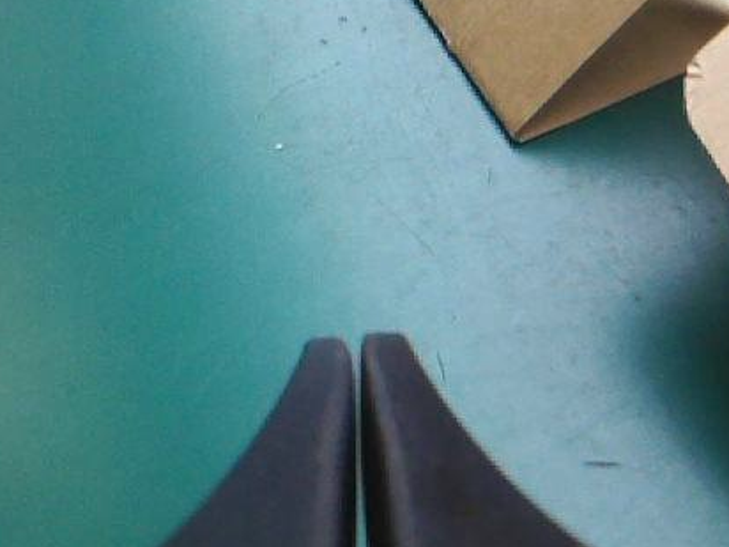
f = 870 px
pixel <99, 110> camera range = 332mm
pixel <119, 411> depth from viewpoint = 277mm
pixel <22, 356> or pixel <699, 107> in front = Pixel <699, 107>
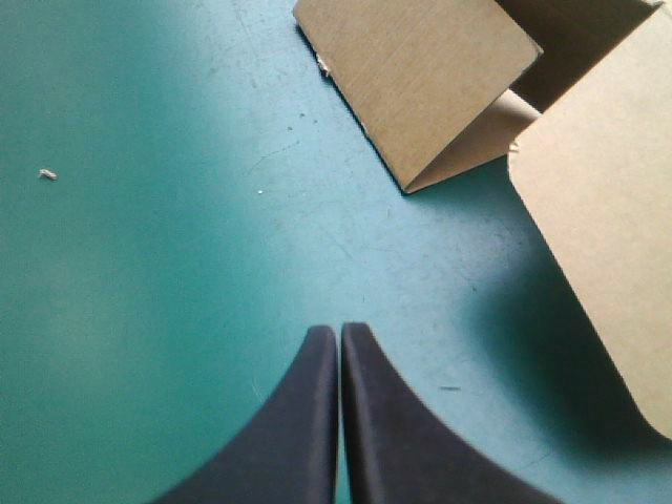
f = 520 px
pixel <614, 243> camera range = 176mm
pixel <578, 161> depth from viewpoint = 184mm
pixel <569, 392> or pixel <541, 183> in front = Pixel <541, 183>
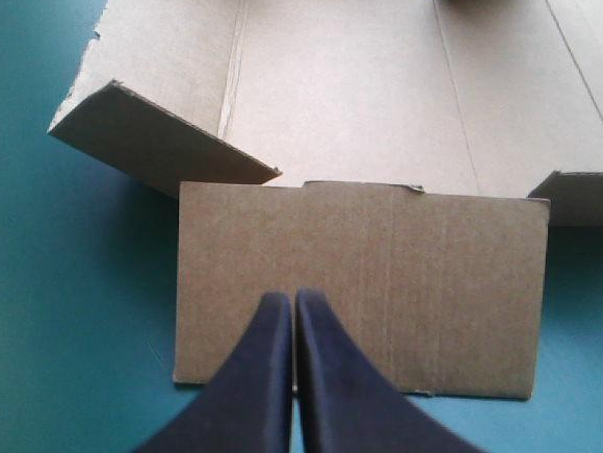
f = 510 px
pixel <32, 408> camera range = 259mm
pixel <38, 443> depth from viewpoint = 250mm
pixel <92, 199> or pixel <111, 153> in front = Pixel <111, 153>
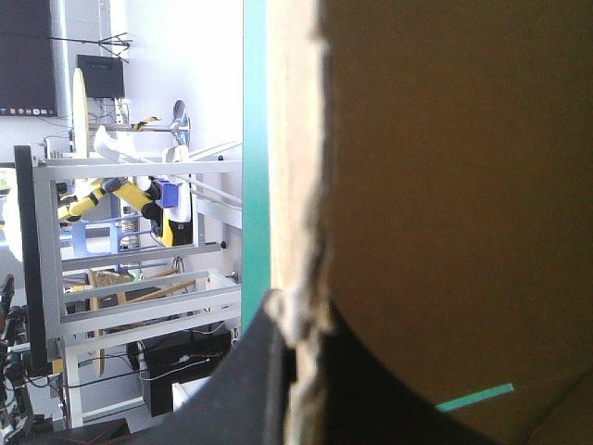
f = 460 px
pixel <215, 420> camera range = 64mm
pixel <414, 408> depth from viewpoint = 66mm
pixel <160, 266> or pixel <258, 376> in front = Pixel <258, 376>
